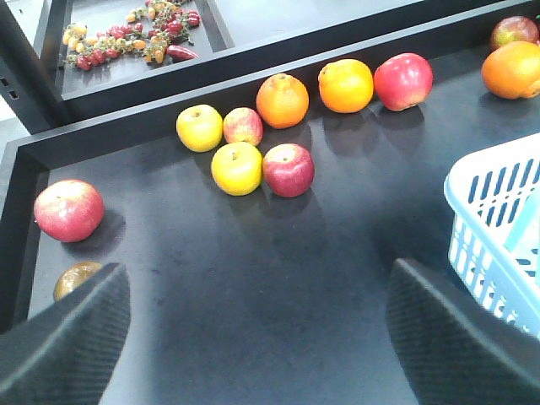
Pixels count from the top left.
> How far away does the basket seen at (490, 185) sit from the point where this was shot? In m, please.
0.472 m
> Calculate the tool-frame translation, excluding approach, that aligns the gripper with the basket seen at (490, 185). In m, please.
right by 0.263 m and down by 0.103 m
